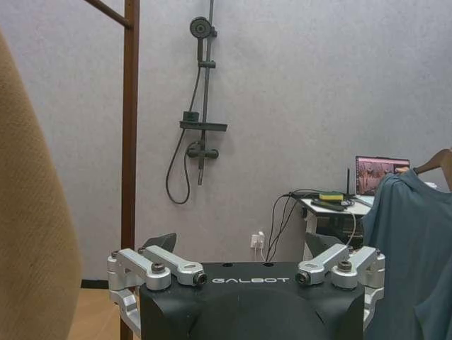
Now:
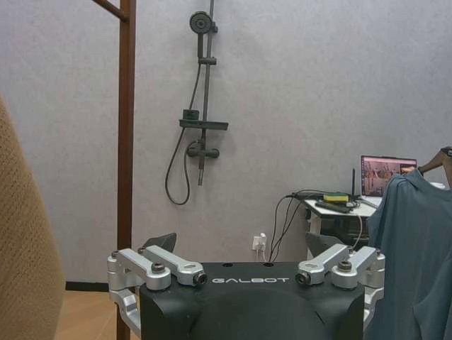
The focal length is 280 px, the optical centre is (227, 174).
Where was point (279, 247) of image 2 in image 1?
[276, 245]
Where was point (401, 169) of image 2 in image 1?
[395, 169]
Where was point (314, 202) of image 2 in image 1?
[310, 201]
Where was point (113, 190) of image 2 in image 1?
[115, 190]
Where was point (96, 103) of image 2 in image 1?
[99, 106]
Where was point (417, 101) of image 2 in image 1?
[410, 104]
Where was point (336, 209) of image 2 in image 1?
[331, 207]
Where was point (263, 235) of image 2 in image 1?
[261, 233]
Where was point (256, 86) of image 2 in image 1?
[254, 89]
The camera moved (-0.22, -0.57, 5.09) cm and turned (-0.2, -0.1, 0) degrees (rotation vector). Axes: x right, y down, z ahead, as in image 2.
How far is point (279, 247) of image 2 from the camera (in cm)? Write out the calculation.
Match in image 1: (276, 245)
Lens distortion: small
Without the rotation = (276, 245) rotated by (0.2, 0.1, 0) degrees = (276, 244)
Disparity in x = 276 - 279 = -3 px, too small to triangulate
Estimated depth ~ 178.9 cm
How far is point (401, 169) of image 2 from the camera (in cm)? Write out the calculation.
Match in image 1: (395, 169)
Lens distortion: small
Without the rotation = (395, 169) rotated by (0.2, 0.1, 0) degrees = (396, 168)
Disparity in x = 396 - 401 = -5 px, too small to triangulate
Estimated depth ~ 156.5 cm
